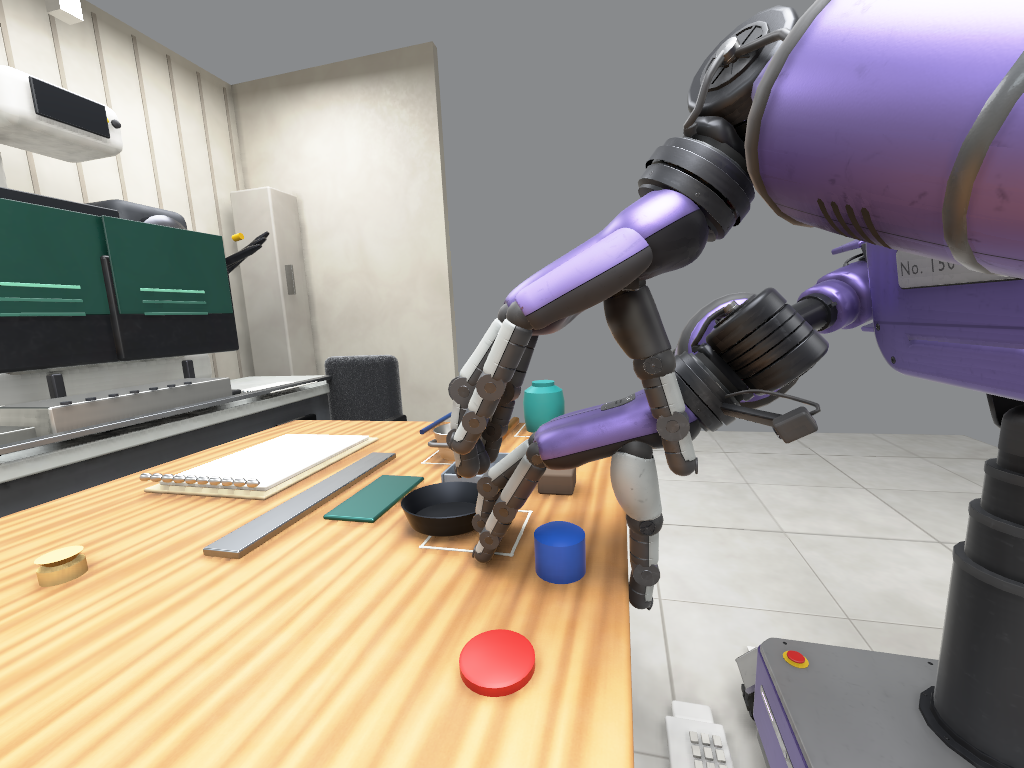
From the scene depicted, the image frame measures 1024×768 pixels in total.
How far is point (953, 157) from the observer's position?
7.01 inches

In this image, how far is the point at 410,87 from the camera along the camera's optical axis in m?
3.152

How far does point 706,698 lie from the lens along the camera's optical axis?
1.181 m

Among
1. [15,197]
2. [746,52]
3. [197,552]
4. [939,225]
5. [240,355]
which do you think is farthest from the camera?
[240,355]

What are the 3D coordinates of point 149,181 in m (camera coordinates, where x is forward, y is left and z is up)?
(2.878, 2.403, 1.342)

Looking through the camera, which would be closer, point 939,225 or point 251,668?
point 939,225

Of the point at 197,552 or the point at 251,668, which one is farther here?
the point at 197,552

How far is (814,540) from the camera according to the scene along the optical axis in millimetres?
1941

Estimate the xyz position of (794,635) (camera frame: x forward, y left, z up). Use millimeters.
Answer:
(1390, -905, -805)

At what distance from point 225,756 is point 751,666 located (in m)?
1.200

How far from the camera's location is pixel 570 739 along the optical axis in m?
0.309

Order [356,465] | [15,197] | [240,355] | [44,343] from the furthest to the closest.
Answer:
[240,355] > [15,197] > [44,343] > [356,465]

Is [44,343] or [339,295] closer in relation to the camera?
[44,343]

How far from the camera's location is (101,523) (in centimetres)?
70.4

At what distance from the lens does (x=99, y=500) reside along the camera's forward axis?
80.3 cm

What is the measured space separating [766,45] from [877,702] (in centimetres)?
113.0

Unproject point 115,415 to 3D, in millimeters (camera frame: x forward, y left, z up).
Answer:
(1344, 1227, -98)

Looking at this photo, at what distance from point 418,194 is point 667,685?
3261mm

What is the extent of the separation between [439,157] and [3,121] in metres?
2.177

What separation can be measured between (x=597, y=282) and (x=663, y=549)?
6.213 ft

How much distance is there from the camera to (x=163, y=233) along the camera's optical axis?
1.891 m

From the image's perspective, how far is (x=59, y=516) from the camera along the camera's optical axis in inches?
29.11

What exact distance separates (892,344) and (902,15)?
87.5cm
